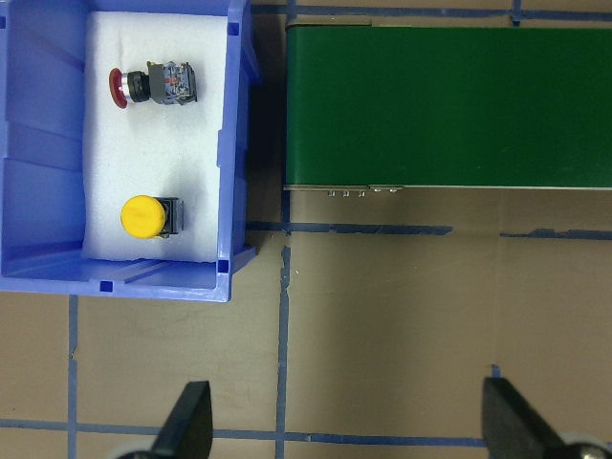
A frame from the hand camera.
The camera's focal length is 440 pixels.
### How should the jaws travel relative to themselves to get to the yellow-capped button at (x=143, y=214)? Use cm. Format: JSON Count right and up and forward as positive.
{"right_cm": -15.7, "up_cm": 4.6, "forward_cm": 23.0}

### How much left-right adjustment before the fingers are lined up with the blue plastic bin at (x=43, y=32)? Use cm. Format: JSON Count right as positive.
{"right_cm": -25.4}

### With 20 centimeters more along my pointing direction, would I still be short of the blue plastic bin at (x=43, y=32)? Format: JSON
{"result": true}

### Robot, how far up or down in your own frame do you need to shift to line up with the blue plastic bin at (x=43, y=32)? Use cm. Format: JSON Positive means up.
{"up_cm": 20.8}

